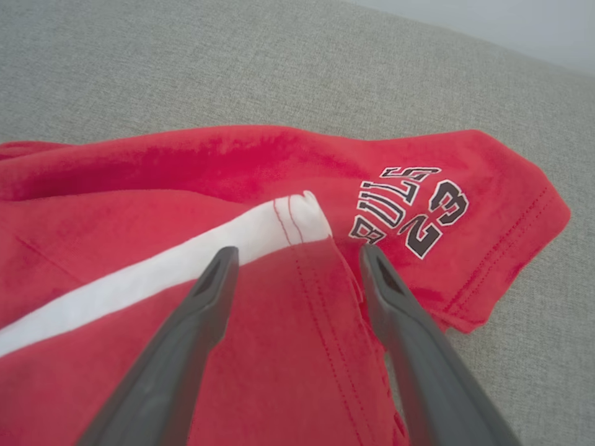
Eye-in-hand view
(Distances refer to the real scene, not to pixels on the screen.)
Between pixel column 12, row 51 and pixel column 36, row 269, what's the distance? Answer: Around 0.185 m.
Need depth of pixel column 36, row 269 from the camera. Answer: Close to 0.116 m.
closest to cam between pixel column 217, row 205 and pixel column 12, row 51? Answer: Pixel column 217, row 205, it seems.
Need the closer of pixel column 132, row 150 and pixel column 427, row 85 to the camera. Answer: The nearer one is pixel column 132, row 150.
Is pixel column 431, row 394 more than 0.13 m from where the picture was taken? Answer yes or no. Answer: No
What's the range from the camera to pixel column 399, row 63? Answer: Its depth is about 0.230 m.
